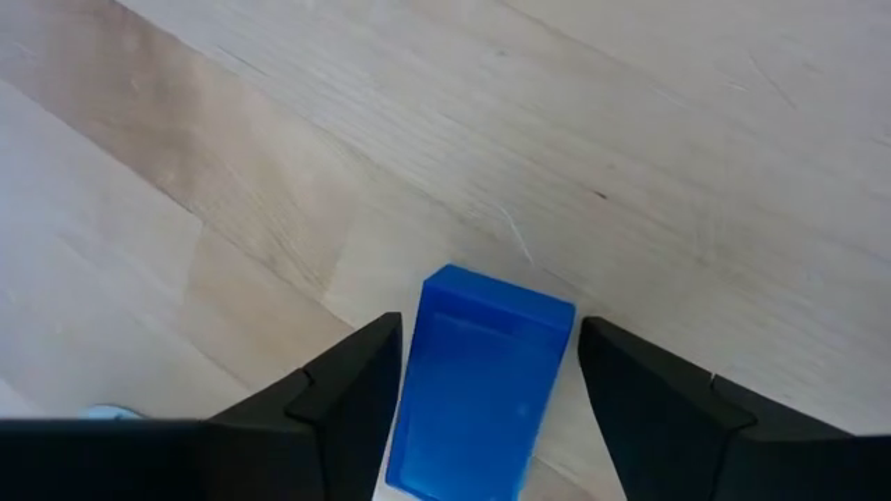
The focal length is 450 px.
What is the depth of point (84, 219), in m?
0.137
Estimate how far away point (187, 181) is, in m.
0.119
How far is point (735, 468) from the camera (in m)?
0.056
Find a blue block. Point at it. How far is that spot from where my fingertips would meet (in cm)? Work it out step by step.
Where the fingertips would meet: at (491, 333), depth ≈ 11.0 cm
Blue block: at (493, 327), depth ≈ 9.4 cm
Forward = object depth - fingertip depth = 9.4 - 11.0 = -1.6 cm
Right of the fingertips ≈ -0.1 cm
Down from the fingertips ≈ -0.4 cm
Straight-line distance = √(forward² + right² + down²) = √((-1.6)² + (-0.1)² + (-0.4)²) = 1.7 cm
